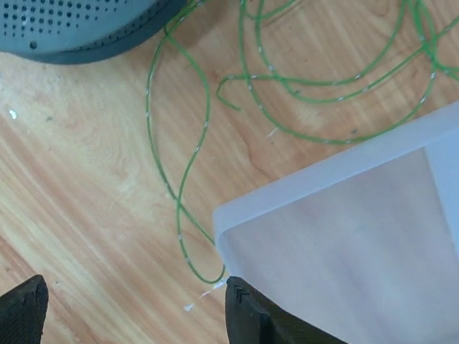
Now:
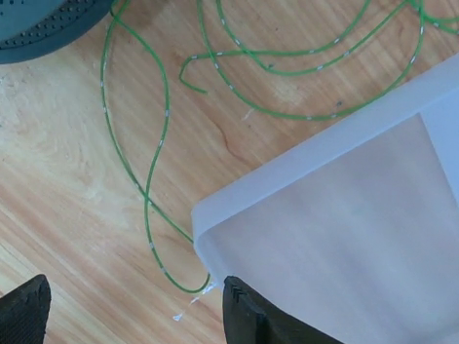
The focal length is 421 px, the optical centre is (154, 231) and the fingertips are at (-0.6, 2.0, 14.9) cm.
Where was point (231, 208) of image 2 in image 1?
[247, 213]
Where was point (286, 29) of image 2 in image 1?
[314, 62]
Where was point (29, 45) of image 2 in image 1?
[86, 51]
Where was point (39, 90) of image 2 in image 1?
[90, 91]
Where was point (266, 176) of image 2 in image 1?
[282, 189]
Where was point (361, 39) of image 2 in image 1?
[379, 77]
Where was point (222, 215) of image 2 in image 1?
[239, 219]
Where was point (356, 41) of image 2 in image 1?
[375, 79]
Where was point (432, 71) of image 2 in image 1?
[437, 112]
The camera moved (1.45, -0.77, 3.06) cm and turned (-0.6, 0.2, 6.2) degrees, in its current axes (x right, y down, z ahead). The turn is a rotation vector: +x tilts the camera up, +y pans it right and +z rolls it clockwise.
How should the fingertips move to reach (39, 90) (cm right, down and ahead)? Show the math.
In image 1: (90, 91)
Lens distortion: small
Corrected for the turn = (90, 91) rotated by (0.6, -0.2, -6.2) degrees = (73, 94)
Disparity in x = 73 − 39 = 34 px
Pixels from centre = 73 − 154 = -81 px
Depth = (focal length × move right − pixels from centre × move ahead) / disparity = (421 × 1.45 − (-81) × 3.06) / 34 = (610.45 − (-247.86)) / 34 = 858.31 / 34 = 25.2 cm
Right of the camera = (x − centre x) × depth / focal length = (39 − 154) × 25.2 / 421 = -6.9 cm
Down from the camera = (y − centre y) × depth / focal length = (90 − 231) × 25.2 / 421 = -8.4 cm
From the fingertips = (right, down, depth) − fingertips = (-6.9, -8.4, 25.2) − (-0.6, 2.0, 14.9) = (-6.3, -10.4, 10.3) cm
Between the fingers? no
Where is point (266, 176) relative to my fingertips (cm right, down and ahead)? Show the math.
In image 1: (282, 189)
Lens distortion: small
Corrected for the turn = (282, 189) rotated by (0.6, -0.2, -6.2) degrees = (275, 171)
Disparity in x = 275 − 266 = 9 px, too small to triangulate
Depth by eye ≈ 23.1 cm
Right of the camera = (x − centre x) × depth / focal length = (266 − 154) × 23.1 / 421 = 6.1 cm
Down from the camera = (y − centre y) × depth / focal length = (176 − 231) × 23.1 / 421 = -3.0 cm
From the fingertips = (right, down, depth) − fingertips = (6.1, -3.0, 23.1) − (-0.6, 2.0, 14.9) = (6.7, -5.0, 8.2) cm
Between the fingers? no
